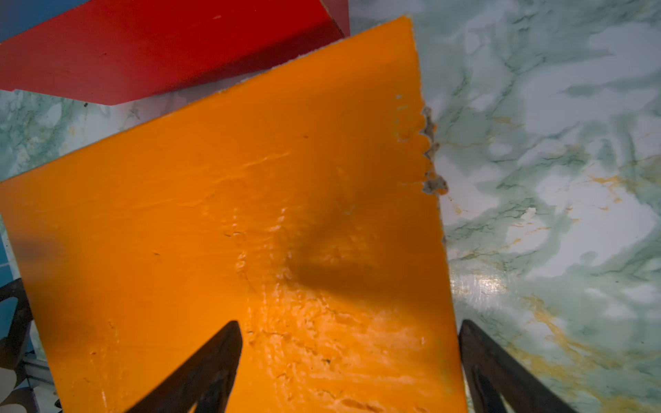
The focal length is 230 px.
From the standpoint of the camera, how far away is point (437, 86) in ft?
0.598

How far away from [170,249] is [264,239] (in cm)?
7.5

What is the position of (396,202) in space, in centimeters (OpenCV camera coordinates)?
(2.0, 0.0, 8.4)

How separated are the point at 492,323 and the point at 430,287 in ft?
0.525

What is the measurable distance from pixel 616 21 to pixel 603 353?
0.719ft

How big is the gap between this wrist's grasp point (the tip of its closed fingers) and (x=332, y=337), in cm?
0.6

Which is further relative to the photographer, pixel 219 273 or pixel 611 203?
pixel 611 203

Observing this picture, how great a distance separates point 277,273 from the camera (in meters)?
0.104

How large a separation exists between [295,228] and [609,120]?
216mm

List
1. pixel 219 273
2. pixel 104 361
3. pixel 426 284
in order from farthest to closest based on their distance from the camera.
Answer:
pixel 104 361 → pixel 219 273 → pixel 426 284

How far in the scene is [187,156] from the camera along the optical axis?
118mm

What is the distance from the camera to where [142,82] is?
8.95 inches

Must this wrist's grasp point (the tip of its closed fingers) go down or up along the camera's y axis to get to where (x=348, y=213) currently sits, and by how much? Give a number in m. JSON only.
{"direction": "up", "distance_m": 0.047}

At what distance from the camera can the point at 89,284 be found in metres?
0.168

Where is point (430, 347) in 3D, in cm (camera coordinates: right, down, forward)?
(3.2, 5.1, 8.7)

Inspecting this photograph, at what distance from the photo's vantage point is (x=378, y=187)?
86mm

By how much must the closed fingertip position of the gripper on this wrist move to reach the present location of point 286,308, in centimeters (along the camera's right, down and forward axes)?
(-2.6, -0.6, 0.9)

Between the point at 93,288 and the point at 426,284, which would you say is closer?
the point at 426,284

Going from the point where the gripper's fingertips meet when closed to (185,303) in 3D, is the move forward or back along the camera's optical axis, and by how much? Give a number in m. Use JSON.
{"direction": "forward", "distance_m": 0.043}

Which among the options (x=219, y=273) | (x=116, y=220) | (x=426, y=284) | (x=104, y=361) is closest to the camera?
(x=426, y=284)

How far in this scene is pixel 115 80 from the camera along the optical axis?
0.217 metres

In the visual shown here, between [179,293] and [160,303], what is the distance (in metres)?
0.020

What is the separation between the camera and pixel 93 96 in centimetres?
25.3

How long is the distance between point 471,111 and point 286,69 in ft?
0.485

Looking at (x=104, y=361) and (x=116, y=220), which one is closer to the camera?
(x=116, y=220)

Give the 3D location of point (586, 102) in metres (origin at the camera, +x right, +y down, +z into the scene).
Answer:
(0.166, -0.064, 0.157)

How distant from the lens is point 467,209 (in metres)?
0.188
